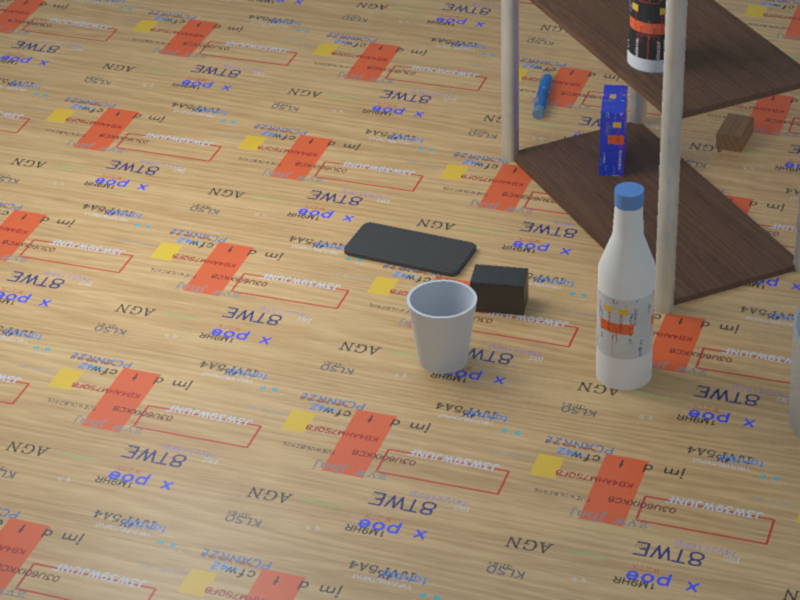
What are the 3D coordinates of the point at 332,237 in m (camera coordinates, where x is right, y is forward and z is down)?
(-0.080, 2.660, -0.075)

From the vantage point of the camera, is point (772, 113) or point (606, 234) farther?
point (772, 113)

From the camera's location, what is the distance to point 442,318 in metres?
2.366

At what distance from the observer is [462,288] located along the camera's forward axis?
242.0 cm

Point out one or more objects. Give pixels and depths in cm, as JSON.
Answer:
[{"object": "marker", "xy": [542, 95], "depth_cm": 291.0}, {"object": "bottle", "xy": [626, 297], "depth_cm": 231.9}]

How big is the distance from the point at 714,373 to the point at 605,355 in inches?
4.99

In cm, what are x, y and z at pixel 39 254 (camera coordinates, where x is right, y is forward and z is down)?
(-42.8, 264.8, -5.4)

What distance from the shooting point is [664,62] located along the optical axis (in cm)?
233.9

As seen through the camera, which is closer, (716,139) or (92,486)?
(92,486)

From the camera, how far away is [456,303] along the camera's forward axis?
2.432 metres

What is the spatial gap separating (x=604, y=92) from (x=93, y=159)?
0.652m

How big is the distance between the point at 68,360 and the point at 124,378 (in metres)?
0.075

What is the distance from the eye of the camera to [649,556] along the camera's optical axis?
2.154 metres

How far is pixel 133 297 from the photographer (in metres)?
2.564

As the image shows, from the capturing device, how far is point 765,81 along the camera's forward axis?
243.4cm

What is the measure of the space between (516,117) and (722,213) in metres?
0.289

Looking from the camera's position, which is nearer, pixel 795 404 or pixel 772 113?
pixel 795 404

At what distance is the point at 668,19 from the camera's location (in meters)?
2.307
